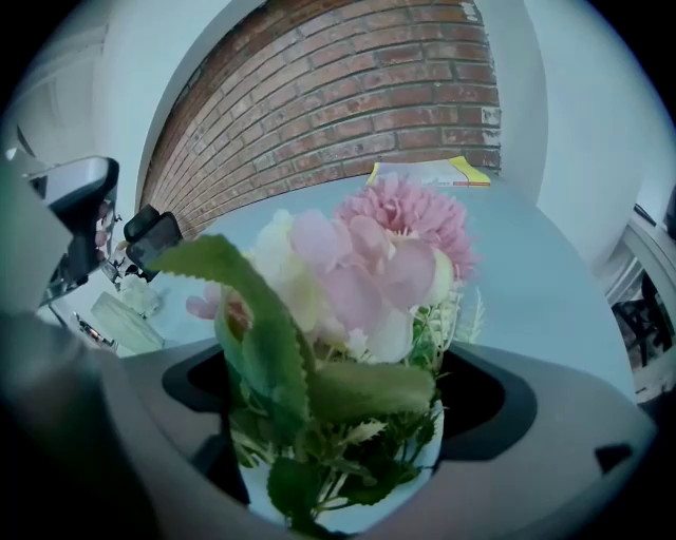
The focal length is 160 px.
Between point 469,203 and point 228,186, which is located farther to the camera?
point 228,186

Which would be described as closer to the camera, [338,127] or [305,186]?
[338,127]

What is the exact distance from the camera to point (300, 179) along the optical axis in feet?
1.81

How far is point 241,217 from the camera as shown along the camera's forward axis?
57.4 cm

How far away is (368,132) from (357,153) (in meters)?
0.07

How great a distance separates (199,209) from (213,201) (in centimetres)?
25.2

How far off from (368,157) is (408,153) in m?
0.12

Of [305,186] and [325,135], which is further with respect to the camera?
[305,186]

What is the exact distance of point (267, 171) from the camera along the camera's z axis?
56.3cm

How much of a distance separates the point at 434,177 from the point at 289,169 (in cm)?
48.8

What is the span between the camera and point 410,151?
0.37 metres

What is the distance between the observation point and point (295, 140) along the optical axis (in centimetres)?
45.0

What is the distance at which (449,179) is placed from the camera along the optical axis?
0.832ft

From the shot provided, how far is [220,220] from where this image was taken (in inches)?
28.51

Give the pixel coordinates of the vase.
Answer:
[349, 515]

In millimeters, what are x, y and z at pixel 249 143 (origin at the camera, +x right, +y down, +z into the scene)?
(-334, -474, 492)

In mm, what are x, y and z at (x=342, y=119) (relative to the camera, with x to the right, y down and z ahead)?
(21, -421, 367)

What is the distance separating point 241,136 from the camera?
0.47 m
